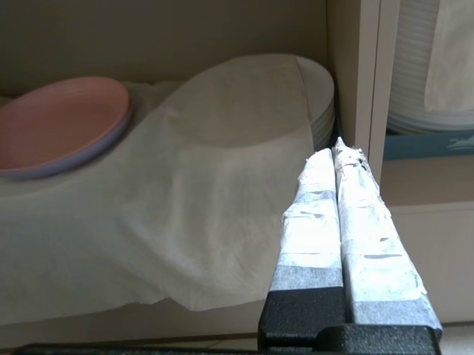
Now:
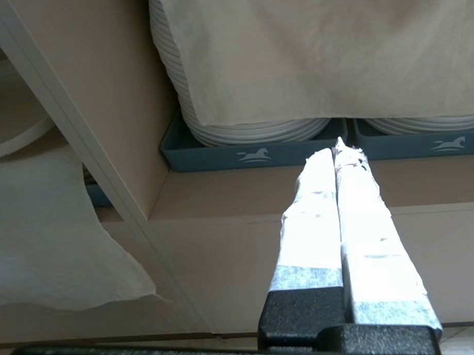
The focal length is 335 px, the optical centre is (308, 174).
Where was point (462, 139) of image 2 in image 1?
out of view
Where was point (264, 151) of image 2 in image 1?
out of view
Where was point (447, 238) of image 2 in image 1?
out of view
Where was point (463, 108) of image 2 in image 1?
out of view
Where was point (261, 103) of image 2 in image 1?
out of view
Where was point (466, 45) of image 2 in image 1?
out of view
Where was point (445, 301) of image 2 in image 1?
out of view
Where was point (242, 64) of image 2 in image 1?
out of view
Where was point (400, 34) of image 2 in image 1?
out of view
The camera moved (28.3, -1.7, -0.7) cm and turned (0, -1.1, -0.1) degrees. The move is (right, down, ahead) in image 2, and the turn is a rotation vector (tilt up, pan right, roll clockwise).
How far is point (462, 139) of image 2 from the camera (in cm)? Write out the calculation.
Match in image 1: out of view, so can't triangulate
Depth: about 43.0 cm
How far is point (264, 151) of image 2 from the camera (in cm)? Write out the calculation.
Match in image 1: out of view, so can't triangulate
Depth: about 43.6 cm
